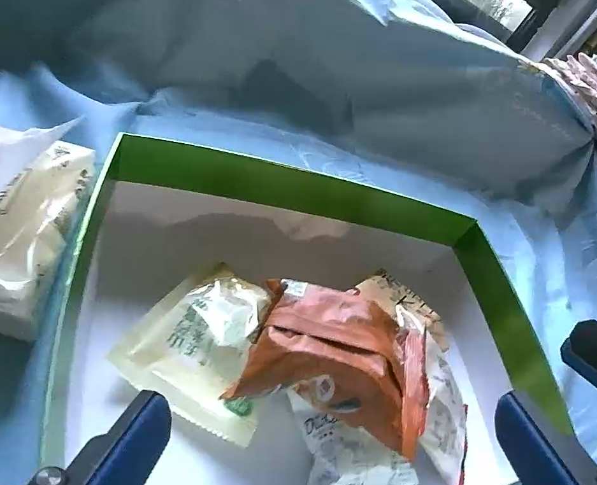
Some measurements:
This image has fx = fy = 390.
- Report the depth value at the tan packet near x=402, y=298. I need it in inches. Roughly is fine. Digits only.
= 10
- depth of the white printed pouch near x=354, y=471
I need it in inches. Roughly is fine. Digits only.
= 6
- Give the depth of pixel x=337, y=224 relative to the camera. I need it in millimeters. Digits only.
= 277
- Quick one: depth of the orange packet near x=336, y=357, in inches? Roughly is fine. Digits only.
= 6
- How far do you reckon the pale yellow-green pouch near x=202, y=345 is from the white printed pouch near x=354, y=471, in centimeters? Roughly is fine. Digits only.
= 10
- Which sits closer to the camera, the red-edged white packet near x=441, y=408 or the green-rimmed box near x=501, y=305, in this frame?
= red-edged white packet
